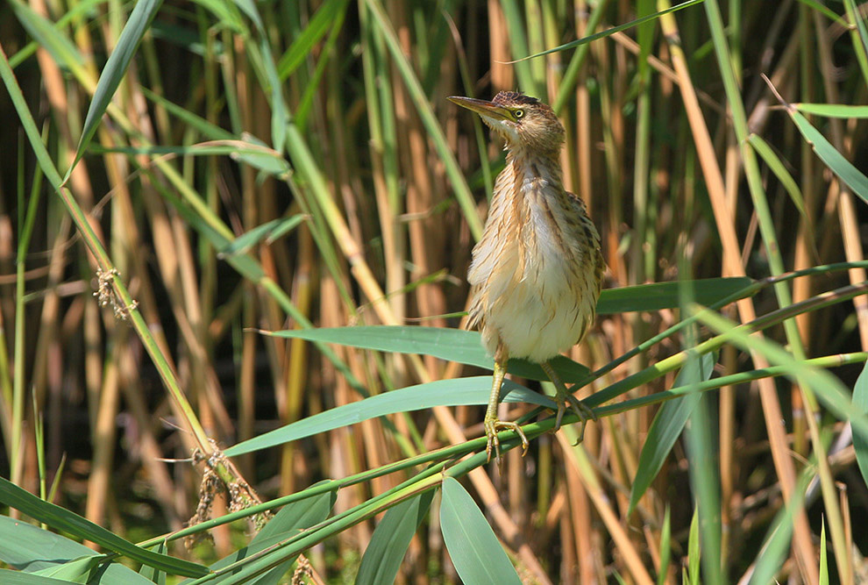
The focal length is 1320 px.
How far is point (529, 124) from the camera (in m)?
1.05
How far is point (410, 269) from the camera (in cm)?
136.8
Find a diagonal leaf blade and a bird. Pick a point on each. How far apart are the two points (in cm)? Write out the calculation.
Diagonal leaf blade: pixel (393, 405), depth ≈ 93.0 cm
Bird: pixel (532, 257), depth ≈ 104.0 cm
Offset across the image ≈ 15.1 cm
Depth offset = 104.0 - 93.0 = 11.0 cm
Distance = √(offset across the image² + depth offset²) = √(15.1² + 11.0²) = 18.7 cm
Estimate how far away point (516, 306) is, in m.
1.05
